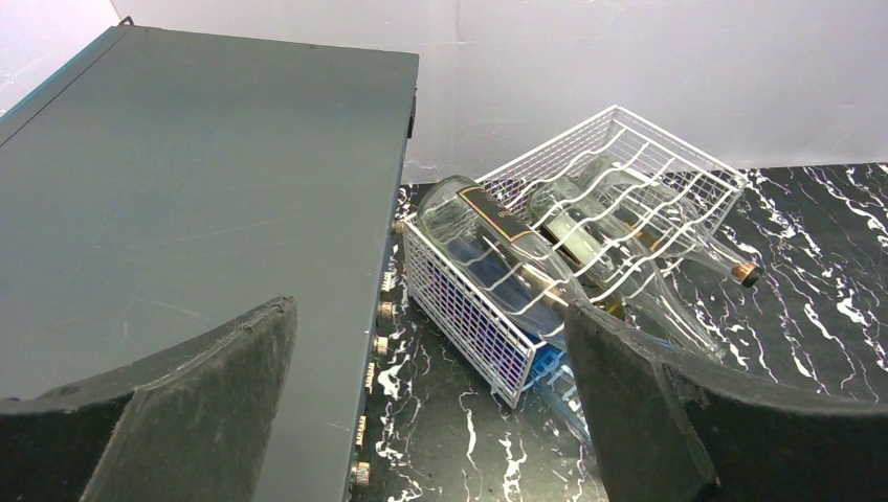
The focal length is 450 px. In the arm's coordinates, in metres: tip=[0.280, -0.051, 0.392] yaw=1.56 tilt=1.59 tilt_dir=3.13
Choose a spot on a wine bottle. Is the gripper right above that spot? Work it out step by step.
Wine bottle: pixel (497, 251)
Spot straight below the gripper: (429, 407)
Gap right in the picture: about 0.065 m
Gap up in the picture: about 0.214 m
Picture right, in the arm's axes = (cos(yaw), sin(yaw)) = (cos(1.56), sin(1.56)) = (0.011, 1.000)
Picture up, in the arm's axes = (-sin(yaw), cos(yaw)) = (-1.000, 0.011)
Move = gap right * picture right + gap up * picture up = 0.065 * (0.011, 1.000) + 0.214 * (-1.000, 0.011) = (-0.213, 0.067) m
New position = tip + move = (0.280, -0.051) + (-0.213, 0.067) = (0.067, 0.016) m
Length of the move = sqrt((-0.213)^2 + 0.067^2) = 0.223 m
Lined up (within 0.02 m)? 0.223 >= 0.02, so no
